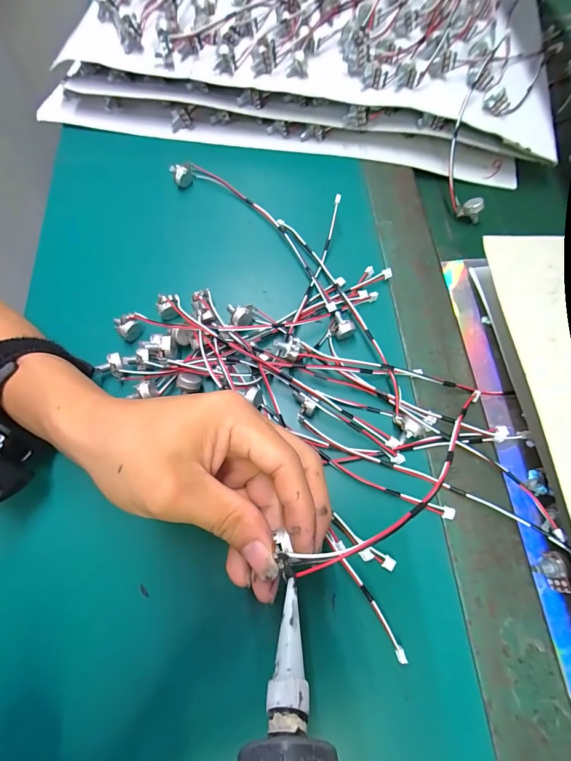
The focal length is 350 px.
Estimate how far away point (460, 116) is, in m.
0.311
